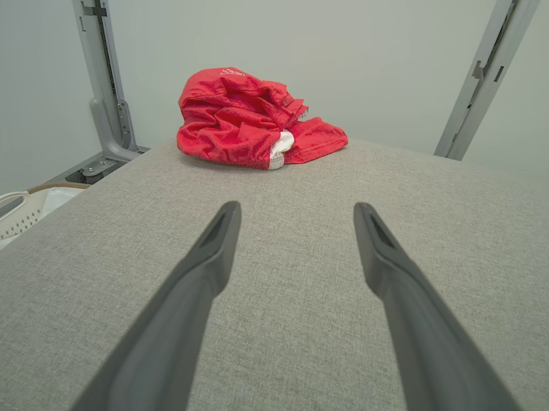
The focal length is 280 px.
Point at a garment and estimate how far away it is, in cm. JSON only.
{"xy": [252, 119], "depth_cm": 36.2}
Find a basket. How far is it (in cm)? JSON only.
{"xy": [14, 214], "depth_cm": 59.5}
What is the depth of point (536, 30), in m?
0.57
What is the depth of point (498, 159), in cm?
72.6
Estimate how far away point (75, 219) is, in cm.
26.8
